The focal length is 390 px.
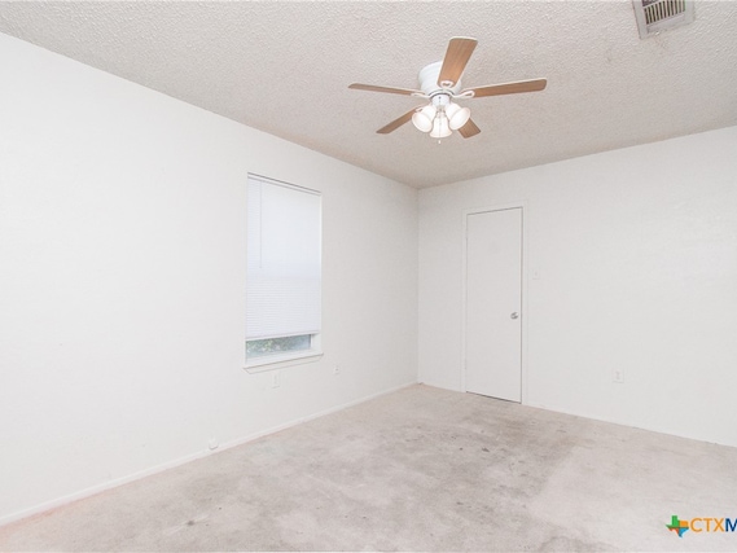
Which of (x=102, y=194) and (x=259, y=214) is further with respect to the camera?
(x=259, y=214)

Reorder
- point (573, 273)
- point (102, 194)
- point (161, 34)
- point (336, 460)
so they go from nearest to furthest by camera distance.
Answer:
point (161, 34)
point (102, 194)
point (336, 460)
point (573, 273)

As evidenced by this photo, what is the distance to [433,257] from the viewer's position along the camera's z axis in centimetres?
501

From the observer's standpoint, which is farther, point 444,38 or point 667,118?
point 667,118

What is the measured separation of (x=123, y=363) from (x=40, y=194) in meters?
1.09

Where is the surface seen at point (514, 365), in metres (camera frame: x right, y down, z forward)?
(1.62, 0.99, 4.31)

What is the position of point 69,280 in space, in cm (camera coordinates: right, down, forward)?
(-175, 2, 223)

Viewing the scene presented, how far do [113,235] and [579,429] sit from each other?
13.1 ft

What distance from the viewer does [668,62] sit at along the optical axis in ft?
7.37

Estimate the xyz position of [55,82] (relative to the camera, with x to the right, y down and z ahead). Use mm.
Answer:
(-1793, -1111, 2184)

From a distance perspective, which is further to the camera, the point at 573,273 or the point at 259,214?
the point at 573,273

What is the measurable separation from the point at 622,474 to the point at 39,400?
363 centimetres

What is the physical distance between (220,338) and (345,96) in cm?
199

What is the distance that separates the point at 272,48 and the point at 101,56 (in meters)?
1.01

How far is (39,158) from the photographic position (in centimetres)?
213

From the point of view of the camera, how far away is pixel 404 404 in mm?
4151

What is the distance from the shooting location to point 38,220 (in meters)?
2.12

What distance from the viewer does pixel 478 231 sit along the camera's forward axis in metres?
4.63

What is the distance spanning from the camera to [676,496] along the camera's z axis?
92.8 inches

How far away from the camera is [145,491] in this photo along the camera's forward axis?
235 cm

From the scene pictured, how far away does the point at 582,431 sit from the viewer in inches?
134

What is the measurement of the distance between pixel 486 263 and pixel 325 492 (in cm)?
311

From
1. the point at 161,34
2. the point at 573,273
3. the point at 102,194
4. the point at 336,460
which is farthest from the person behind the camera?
the point at 573,273
